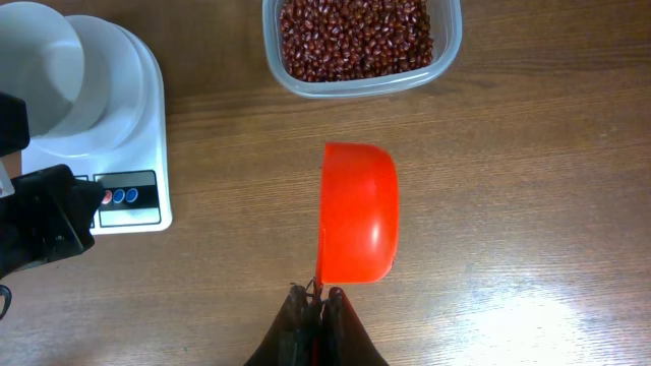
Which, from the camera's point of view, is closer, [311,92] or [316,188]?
[311,92]

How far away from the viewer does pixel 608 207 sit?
1.036ft

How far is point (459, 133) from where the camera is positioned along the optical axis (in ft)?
1.085

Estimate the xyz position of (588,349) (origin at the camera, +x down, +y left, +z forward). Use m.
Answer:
(0.159, -0.252, 0.311)

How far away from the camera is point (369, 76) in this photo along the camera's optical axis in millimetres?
292

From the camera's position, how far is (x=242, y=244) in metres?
0.343

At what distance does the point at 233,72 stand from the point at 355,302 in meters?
0.272

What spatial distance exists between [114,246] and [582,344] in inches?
18.98

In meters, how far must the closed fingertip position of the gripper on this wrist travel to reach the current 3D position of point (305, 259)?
0.247

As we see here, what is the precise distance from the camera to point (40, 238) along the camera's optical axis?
238mm

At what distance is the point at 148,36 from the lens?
364 mm

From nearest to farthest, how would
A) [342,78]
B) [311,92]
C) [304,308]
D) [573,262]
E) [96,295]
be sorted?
[304,308] < [311,92] < [342,78] < [573,262] < [96,295]

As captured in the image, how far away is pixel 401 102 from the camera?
33.7 centimetres

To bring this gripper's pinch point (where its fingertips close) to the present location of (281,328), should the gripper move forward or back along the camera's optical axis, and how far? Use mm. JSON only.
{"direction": "back", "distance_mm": 28}

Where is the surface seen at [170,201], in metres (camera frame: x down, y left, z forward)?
(0.021, 0.162, 0.350)

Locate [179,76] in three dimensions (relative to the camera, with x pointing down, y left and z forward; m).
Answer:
(-0.115, 0.156, 0.358)

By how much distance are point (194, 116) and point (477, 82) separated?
29.6 cm

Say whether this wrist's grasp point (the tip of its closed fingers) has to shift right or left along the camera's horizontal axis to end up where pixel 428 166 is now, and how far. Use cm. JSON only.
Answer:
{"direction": "right", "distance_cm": 10.7}

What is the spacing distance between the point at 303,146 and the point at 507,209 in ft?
0.695

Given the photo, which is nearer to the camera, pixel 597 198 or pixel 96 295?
pixel 597 198

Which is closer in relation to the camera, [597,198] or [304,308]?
[304,308]

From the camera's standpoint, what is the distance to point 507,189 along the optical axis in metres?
0.324

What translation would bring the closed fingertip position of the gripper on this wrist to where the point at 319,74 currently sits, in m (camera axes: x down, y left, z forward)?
(-0.130, 0.002, 0.196)

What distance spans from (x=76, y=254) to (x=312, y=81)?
0.230 m

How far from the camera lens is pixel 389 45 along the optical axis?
0.294 meters

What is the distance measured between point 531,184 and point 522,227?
43mm

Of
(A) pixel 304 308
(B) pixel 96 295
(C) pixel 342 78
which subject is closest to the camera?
(A) pixel 304 308
